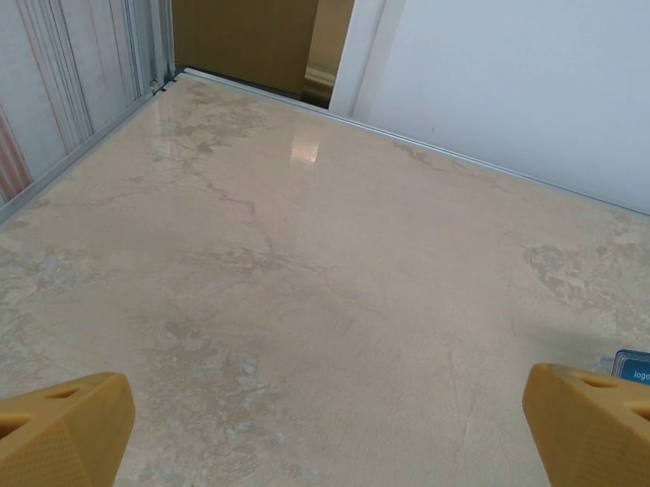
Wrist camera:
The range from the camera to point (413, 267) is 37 cm.
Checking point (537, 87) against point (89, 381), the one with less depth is point (89, 381).
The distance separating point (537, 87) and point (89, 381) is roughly 61 cm.
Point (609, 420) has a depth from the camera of 7 cm.
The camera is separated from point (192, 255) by 33 cm.
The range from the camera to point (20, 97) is 36 cm.
